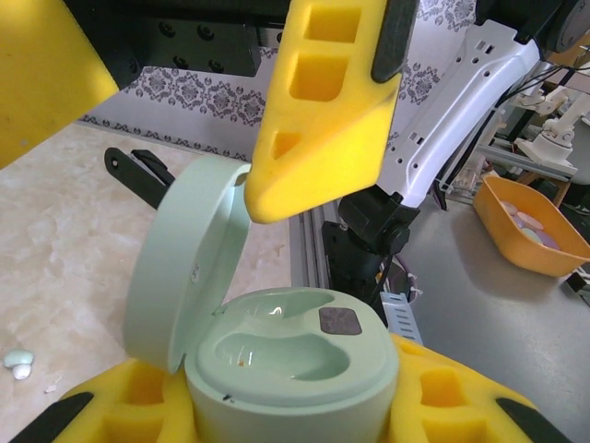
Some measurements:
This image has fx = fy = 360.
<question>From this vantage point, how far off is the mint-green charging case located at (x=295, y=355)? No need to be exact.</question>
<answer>About 3 in.</answer>
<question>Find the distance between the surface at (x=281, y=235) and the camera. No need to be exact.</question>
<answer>About 21 in.</answer>
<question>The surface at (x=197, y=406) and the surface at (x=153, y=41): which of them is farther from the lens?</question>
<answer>The surface at (x=153, y=41).</answer>
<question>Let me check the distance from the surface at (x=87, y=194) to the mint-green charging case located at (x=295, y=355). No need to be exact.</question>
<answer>About 20 in.</answer>
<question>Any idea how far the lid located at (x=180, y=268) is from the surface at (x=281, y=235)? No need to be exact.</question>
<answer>About 19 in.</answer>
